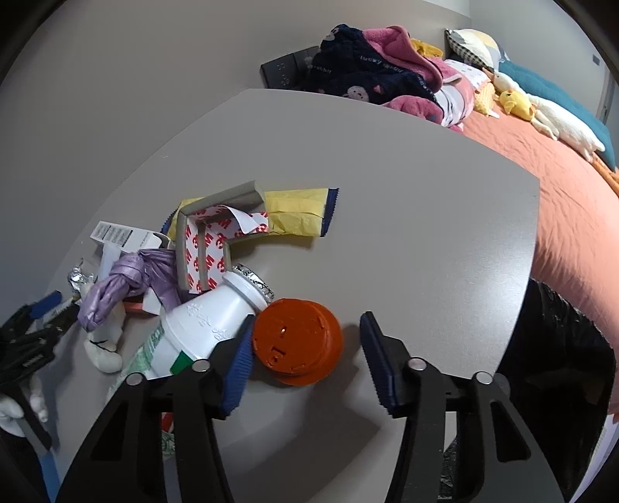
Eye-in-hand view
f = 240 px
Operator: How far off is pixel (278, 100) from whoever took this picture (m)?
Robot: 0.299 m
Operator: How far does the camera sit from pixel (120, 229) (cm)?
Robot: 17.9 cm
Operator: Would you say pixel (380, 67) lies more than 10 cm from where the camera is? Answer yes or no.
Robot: yes
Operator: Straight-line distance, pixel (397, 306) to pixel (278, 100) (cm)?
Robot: 33.1 cm
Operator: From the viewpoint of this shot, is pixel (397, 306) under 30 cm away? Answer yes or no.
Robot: yes
